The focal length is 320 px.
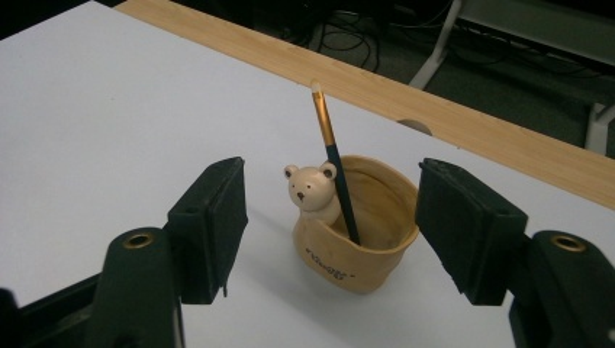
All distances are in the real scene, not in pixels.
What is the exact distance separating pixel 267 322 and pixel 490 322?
164 mm

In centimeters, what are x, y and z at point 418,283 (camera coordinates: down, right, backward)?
(8.5, 8.8, -24.7)

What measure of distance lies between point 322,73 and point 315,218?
306 mm

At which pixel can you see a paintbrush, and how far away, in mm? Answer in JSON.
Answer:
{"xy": [331, 148], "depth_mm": 210}

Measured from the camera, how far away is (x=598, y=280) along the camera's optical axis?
0.06 metres

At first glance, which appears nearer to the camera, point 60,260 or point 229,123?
point 60,260

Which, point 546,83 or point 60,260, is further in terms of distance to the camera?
point 546,83

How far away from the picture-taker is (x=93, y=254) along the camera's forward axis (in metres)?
0.26

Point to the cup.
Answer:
[364, 235]

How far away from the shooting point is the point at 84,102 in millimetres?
366

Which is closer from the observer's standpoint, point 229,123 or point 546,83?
point 229,123

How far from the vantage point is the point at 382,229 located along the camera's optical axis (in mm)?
259

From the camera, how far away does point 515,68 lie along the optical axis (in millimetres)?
1729

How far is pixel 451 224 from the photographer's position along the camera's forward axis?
8.6 cm

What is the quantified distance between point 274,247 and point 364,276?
8.7cm

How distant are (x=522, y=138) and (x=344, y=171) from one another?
27.9 centimetres

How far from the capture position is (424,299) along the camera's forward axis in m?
0.24

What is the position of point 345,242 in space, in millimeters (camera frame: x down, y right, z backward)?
(40, 23, -184)

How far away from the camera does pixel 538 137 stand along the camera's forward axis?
14.98 inches
